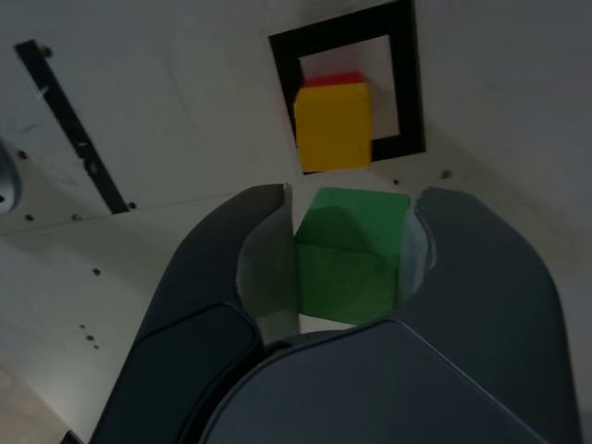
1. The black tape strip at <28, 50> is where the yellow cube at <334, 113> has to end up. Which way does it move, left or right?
Left
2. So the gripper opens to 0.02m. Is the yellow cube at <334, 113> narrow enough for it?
No
